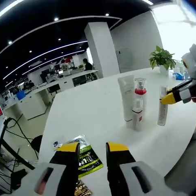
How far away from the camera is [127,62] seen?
3.020 m

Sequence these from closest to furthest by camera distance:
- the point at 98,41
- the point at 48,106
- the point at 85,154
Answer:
1. the point at 85,154
2. the point at 98,41
3. the point at 48,106

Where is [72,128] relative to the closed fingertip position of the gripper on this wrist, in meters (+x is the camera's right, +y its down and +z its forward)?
(-0.104, 0.081, 0.245)

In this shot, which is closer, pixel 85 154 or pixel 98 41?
pixel 85 154

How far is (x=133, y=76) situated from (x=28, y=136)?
2289 mm

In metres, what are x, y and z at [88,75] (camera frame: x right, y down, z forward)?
(-0.357, -0.852, 3.208)

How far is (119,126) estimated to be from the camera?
1.054 ft

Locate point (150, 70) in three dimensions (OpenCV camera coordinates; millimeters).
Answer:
(835, -437, 1137)

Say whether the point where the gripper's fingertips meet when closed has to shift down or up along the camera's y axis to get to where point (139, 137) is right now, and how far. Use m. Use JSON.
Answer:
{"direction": "down", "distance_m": 0.072}

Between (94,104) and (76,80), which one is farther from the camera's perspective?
(76,80)

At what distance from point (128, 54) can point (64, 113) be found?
3.203 metres

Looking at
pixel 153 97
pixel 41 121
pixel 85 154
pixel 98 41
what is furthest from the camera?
pixel 98 41

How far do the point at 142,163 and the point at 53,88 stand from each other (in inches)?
134.01

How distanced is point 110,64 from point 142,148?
2840 millimetres

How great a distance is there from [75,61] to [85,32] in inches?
110.67

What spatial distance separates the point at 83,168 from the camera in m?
0.182

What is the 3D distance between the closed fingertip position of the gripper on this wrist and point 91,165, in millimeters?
150

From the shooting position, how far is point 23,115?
100.42 inches

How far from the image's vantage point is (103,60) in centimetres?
262.0

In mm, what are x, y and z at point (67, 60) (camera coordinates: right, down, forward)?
(-1902, -2432, 4930)

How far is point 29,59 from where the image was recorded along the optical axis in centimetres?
340.1

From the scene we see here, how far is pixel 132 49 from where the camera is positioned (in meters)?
2.550

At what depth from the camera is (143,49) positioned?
2.142 metres

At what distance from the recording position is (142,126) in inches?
11.31

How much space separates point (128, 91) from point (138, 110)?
0.063 m

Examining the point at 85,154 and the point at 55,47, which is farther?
the point at 55,47

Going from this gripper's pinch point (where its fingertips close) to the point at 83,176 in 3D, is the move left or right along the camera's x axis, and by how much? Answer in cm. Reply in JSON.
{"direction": "left", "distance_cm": 2.3}
